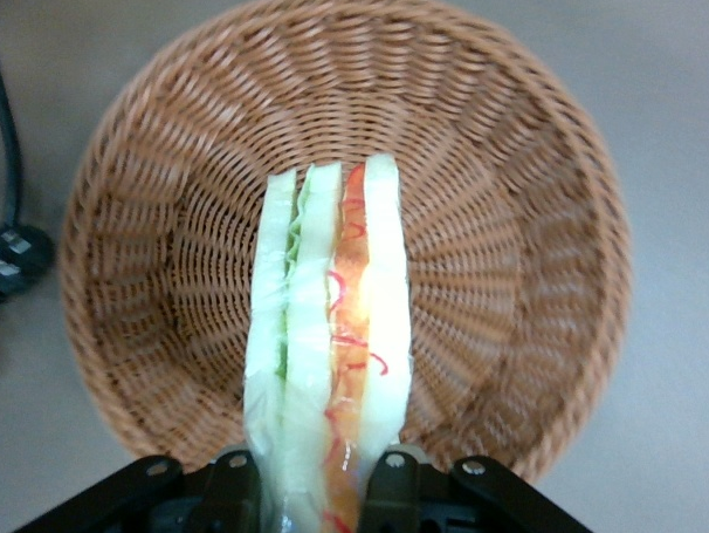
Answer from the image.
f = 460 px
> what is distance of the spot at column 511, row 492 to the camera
approximately 3.9 in
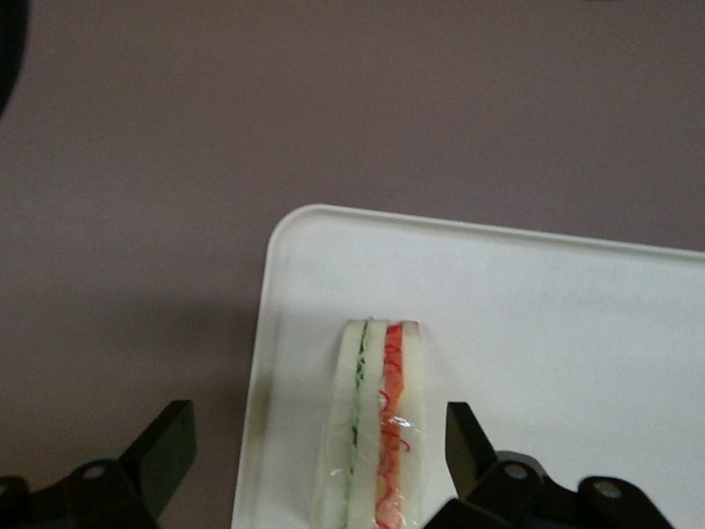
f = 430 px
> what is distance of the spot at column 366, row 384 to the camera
approximately 9.7 in
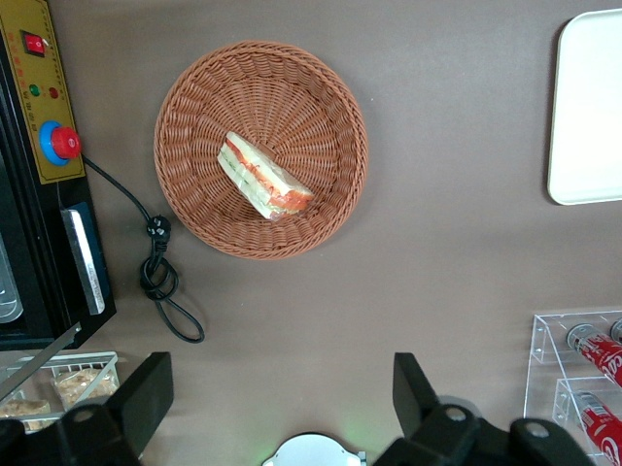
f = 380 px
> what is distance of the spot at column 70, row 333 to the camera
approximately 19.9 in
